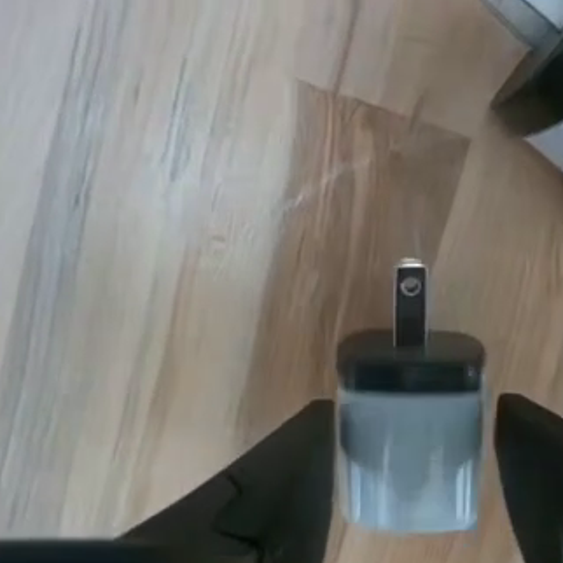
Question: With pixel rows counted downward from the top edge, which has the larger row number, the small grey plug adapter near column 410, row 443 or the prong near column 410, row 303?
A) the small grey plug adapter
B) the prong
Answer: A) the small grey plug adapter

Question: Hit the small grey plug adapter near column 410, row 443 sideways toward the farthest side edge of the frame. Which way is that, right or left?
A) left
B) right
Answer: A) left

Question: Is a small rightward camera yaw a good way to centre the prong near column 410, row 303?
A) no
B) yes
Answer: B) yes

